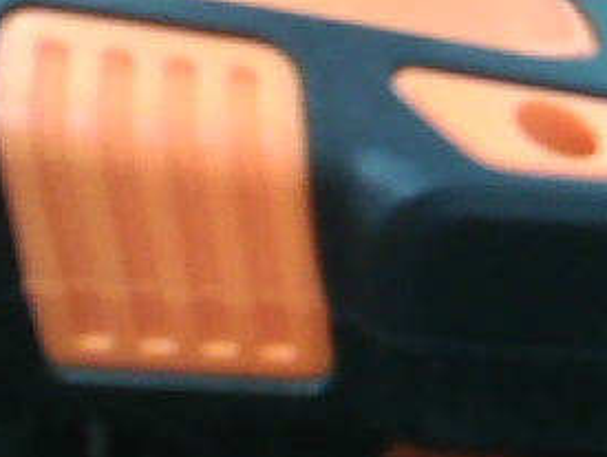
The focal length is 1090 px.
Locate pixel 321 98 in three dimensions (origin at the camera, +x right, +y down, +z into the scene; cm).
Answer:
(0.1, -0.8, 7.0)

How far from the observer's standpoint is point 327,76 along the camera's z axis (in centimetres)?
7.1

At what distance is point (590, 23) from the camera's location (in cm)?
8.4

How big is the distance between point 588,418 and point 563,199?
1.8 cm

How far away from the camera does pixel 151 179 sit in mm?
67

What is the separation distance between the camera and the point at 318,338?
73 millimetres

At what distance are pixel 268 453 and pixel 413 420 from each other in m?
0.026

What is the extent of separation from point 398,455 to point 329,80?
3.8cm

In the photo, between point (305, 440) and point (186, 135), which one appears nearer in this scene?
point (186, 135)

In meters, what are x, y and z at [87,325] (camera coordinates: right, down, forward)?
(-0.014, 0.006, 0.072)

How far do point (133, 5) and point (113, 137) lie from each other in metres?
0.011

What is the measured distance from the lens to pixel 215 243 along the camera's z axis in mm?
69

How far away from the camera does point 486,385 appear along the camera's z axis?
7.3 centimetres

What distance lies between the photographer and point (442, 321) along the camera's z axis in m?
0.070

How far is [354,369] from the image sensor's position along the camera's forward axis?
2.91 inches

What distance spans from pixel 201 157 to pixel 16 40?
14 mm

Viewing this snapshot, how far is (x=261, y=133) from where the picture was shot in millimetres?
67

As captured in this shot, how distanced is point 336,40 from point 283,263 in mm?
16

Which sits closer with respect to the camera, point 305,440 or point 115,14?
point 115,14

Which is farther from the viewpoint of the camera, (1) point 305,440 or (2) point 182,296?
(1) point 305,440

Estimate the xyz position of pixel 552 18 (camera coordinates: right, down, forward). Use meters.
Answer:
(0.019, -0.016, 0.083)
